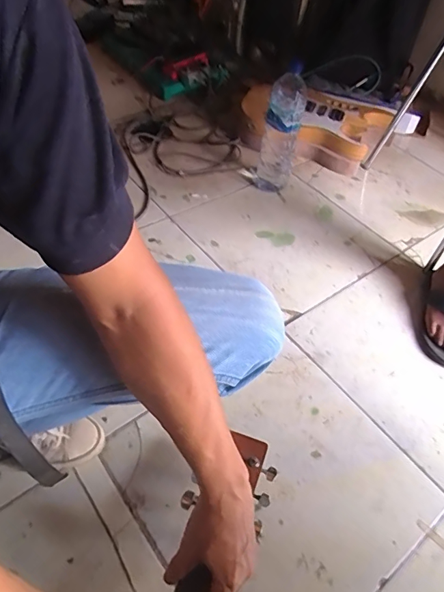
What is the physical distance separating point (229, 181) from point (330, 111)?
387 millimetres

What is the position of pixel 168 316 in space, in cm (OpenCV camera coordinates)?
(-4.5, 1.8, 36.9)

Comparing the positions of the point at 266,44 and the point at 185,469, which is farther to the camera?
the point at 266,44

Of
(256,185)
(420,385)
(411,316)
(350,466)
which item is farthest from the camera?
(256,185)

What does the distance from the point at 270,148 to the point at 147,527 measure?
2.863 feet

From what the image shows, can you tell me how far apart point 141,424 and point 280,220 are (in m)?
0.605

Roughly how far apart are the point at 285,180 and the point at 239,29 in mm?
770

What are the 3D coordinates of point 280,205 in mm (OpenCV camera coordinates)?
(149, -232, 1116)

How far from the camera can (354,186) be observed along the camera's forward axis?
1.201 metres

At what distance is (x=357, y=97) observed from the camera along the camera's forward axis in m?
1.344

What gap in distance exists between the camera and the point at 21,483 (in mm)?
639

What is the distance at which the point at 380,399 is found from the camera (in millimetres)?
773

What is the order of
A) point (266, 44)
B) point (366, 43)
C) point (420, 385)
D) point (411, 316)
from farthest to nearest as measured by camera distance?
point (266, 44) > point (366, 43) > point (411, 316) > point (420, 385)

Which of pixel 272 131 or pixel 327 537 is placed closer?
pixel 327 537

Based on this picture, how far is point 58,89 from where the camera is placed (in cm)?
24.8

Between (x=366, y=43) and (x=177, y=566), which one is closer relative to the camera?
(x=177, y=566)

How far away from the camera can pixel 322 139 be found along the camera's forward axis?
1212 mm

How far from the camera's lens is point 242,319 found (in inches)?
18.14

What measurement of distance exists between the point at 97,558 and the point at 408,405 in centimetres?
55.0

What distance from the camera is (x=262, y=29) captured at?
4.997 feet

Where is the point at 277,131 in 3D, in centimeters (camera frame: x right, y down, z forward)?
(13.1, -38.8, 102.9)

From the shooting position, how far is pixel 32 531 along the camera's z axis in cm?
59.9

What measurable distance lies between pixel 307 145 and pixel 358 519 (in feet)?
3.154
